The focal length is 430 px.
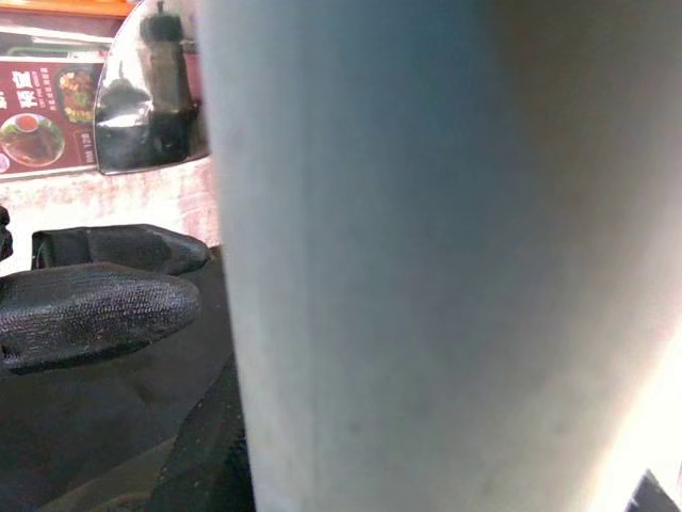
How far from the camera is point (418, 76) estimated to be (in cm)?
4.2

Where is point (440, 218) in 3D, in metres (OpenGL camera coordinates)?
(0.011, 0.004, -0.046)

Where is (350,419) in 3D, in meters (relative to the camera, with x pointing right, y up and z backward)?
(0.001, -0.022, -0.057)

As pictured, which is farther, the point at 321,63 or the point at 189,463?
the point at 189,463

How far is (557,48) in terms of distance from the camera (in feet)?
0.131

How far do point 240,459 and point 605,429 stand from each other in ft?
0.171

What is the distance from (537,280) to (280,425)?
0.040 meters

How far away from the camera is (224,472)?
0.063 meters

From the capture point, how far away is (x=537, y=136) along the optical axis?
0.140 ft

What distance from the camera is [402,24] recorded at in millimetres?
40

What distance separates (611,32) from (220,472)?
0.071 meters

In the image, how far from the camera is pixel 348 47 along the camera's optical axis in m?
0.042

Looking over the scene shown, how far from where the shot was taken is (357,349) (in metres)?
0.053

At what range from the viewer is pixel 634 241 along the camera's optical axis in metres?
0.047

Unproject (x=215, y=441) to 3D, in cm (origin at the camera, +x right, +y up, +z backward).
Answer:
(-2.0, -3.0, -6.7)

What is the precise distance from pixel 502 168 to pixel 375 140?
13 millimetres

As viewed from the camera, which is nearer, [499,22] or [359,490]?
[499,22]

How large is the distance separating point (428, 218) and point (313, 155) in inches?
0.55

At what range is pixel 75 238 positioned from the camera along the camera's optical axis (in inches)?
8.94
